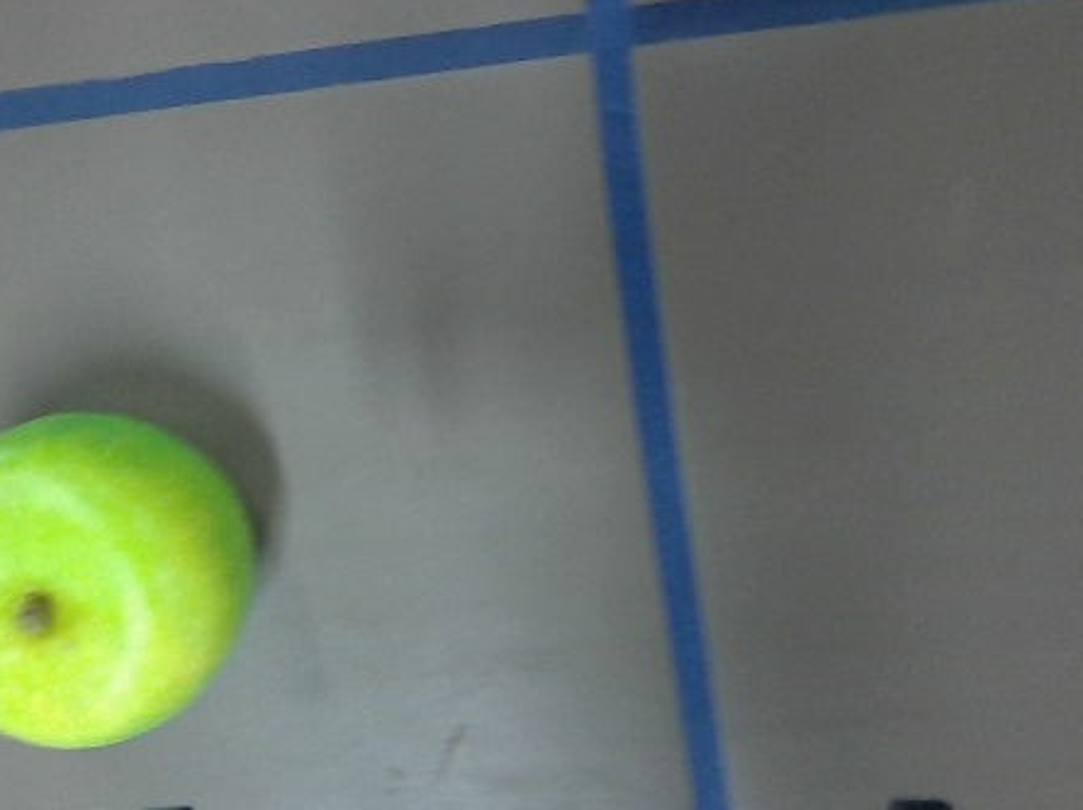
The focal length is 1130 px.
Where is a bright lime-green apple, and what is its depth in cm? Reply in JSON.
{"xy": [69, 585], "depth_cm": 25.6}
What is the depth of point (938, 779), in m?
0.279
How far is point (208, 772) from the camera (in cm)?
29.4
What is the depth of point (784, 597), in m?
0.274
